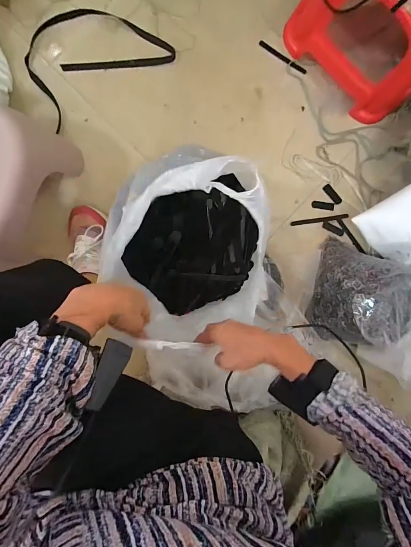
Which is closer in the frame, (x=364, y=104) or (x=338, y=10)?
(x=338, y=10)

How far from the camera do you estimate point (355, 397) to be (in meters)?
0.317

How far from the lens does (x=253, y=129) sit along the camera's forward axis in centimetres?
69.4

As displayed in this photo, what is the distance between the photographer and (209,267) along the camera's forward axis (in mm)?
538

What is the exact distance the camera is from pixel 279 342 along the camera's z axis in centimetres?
37.0

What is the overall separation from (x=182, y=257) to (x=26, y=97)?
491 mm

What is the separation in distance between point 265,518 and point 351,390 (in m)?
0.151

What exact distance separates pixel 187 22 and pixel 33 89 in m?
0.363

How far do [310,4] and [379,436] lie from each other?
788mm

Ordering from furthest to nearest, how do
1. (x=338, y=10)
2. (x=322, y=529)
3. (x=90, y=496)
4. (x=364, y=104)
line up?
(x=364, y=104), (x=338, y=10), (x=322, y=529), (x=90, y=496)

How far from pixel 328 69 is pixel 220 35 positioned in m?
0.251

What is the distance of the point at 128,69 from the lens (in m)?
0.664

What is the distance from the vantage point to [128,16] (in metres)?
0.655

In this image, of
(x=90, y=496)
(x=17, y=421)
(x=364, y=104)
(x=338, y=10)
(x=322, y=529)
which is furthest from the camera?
(x=364, y=104)

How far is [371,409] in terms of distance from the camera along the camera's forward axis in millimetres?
310

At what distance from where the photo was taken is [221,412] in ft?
1.791

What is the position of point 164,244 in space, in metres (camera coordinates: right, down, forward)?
(-0.069, -0.049, 0.511)

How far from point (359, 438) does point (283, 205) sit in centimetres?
53.2

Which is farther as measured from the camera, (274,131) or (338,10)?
(274,131)

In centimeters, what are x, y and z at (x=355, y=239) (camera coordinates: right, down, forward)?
(36.7, -8.4, 73.6)

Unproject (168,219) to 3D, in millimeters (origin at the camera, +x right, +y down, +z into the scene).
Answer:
(-60, -89, 495)

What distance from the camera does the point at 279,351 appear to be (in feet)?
1.198

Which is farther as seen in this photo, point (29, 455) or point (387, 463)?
point (387, 463)
